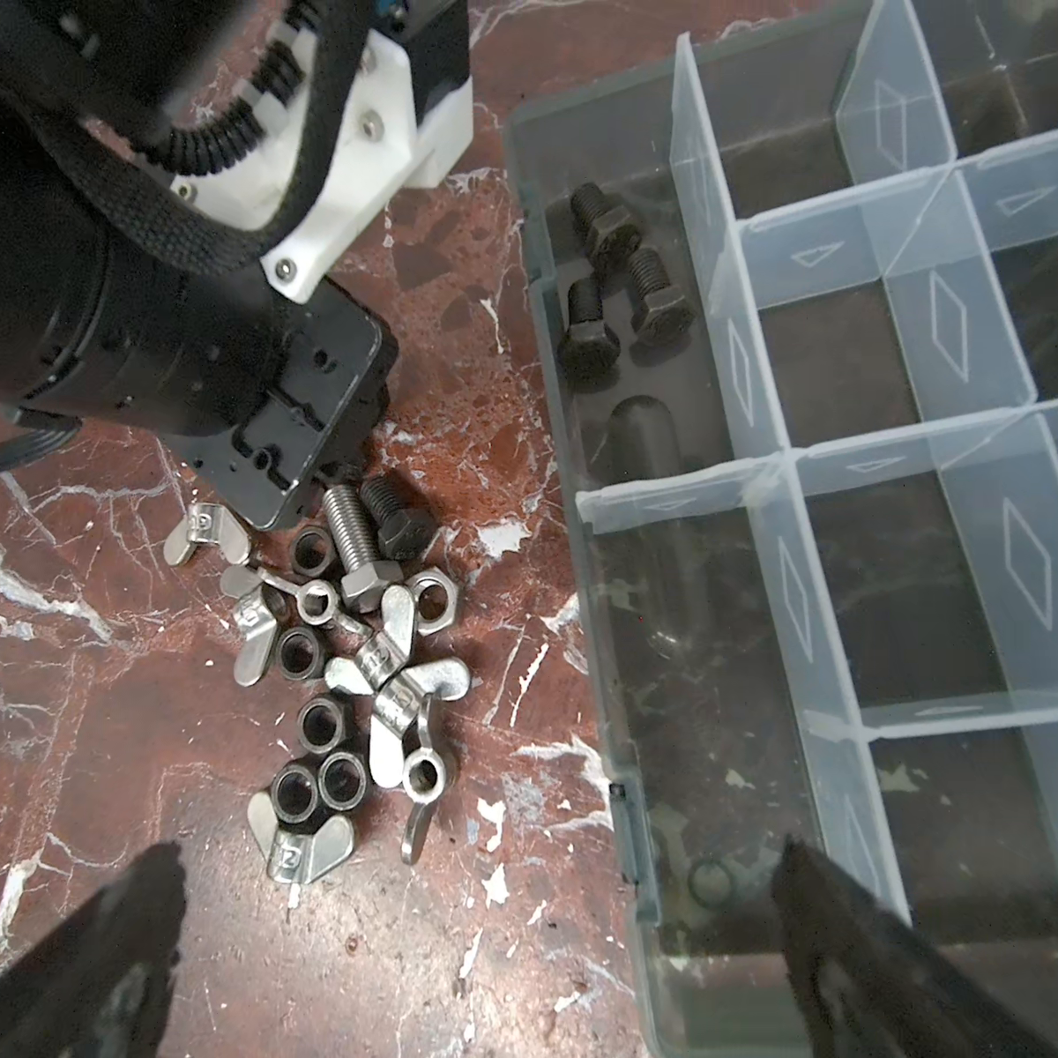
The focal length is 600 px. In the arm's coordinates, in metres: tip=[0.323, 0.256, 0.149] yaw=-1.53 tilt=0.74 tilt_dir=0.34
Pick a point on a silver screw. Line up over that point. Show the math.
Silver screw: pixel (352, 540)
Where the gripper would land: (561, 764)
Offset right in the image ≈ -0.080 m
Offset up in the image ≈ 0.080 m
Image right, in the arm's axes = (cos(yaw), sin(yaw)) = (cos(-1.53), sin(-1.53)) = (0.041, -0.999)
Image up, in the arm's axes = (-sin(yaw), cos(yaw)) = (0.999, 0.041)
Move = offset right × image right + offset up × image up = -0.080 × (0.041, -0.999) + 0.080 × (0.999, 0.041) = (0.077, 0.083) m
Goal = tip + move = (0.323, 0.256) + (0.077, 0.083) = (0.400, 0.339) m
Distance to move = √(0.077² + 0.083²) = 0.113 m
Lined up before moving (within 0.02 m)? 0.113 ≥ 0.02, so no
